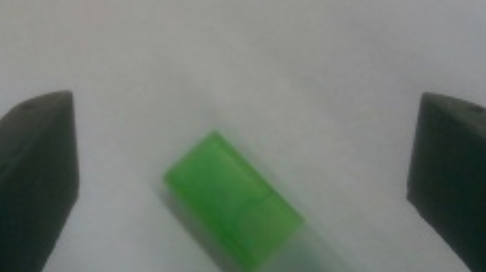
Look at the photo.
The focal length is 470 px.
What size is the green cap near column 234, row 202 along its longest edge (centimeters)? 3.8 cm
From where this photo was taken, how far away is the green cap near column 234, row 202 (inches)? 5.6 in
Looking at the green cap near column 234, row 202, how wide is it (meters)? 0.022 m
